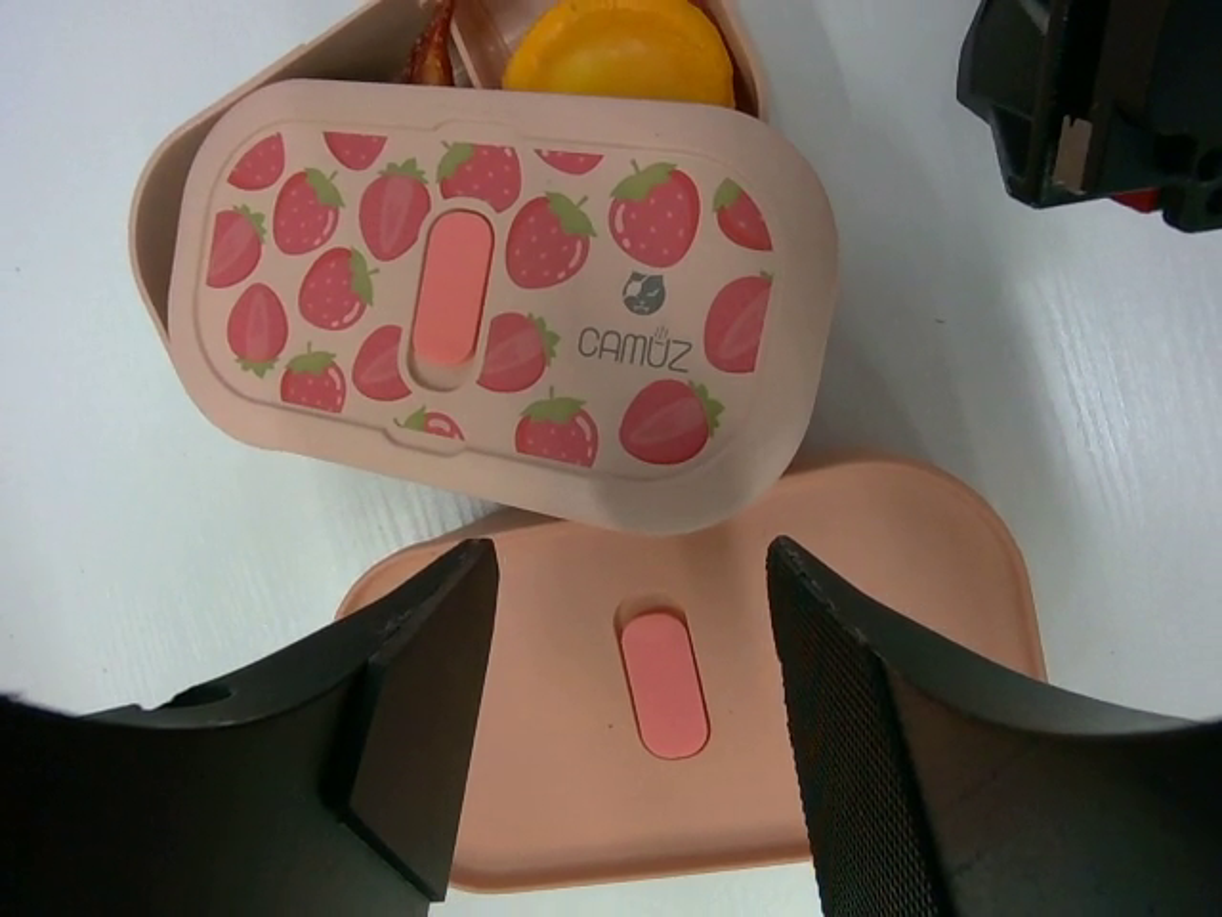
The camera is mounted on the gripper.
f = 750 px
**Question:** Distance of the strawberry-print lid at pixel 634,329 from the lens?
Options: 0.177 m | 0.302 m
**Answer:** 0.177 m

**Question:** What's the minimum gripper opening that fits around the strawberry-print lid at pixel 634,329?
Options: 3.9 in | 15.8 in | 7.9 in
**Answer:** 3.9 in

